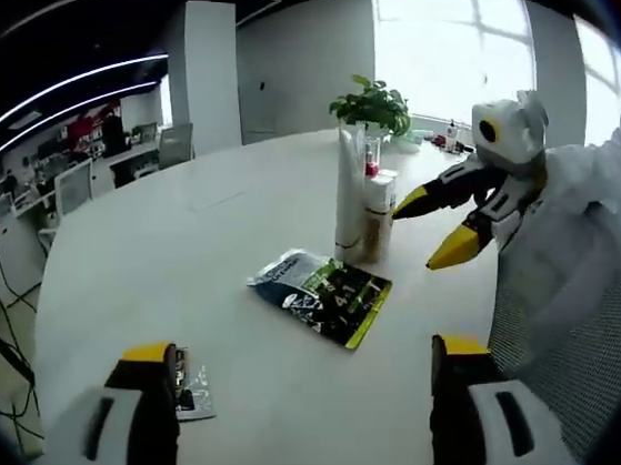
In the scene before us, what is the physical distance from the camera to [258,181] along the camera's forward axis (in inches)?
24.98

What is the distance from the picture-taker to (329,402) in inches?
6.50

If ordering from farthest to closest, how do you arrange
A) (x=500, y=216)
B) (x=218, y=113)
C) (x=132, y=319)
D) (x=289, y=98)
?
(x=289, y=98)
(x=218, y=113)
(x=132, y=319)
(x=500, y=216)

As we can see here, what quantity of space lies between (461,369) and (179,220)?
0.526 m

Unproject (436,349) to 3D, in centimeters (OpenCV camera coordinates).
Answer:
(6.1, 5.6, 9.2)

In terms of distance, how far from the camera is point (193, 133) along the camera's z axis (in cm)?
235.8

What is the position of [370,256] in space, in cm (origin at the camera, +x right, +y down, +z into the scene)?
(8.5, 3.4, 32.3)

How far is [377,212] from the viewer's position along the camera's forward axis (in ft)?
0.928

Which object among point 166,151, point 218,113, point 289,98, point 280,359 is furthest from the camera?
point 289,98

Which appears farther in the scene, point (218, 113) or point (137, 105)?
point (137, 105)

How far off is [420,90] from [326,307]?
2503 millimetres

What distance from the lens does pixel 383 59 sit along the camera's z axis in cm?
192.9

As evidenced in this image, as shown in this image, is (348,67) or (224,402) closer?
(224,402)

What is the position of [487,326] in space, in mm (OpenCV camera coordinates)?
(217, 115, 209)

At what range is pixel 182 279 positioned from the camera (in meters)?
0.300

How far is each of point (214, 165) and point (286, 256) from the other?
655mm

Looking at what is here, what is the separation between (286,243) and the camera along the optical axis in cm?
37.4

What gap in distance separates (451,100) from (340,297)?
243.3 cm

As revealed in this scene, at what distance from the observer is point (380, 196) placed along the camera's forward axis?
0.275m

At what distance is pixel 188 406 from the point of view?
14.9 cm

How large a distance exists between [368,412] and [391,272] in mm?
194

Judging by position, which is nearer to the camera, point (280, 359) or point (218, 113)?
point (280, 359)

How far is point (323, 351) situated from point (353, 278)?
11.2 centimetres
